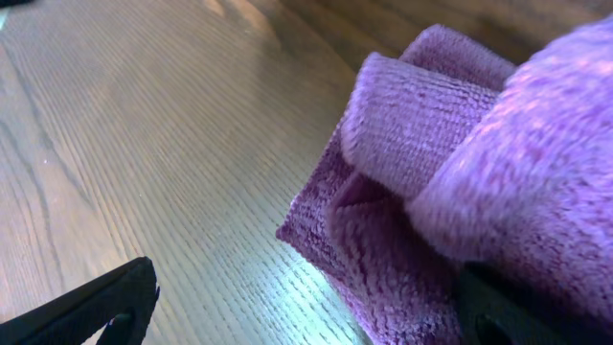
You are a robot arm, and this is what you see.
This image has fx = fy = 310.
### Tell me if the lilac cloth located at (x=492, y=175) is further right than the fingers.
yes

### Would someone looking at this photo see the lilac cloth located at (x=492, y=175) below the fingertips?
no

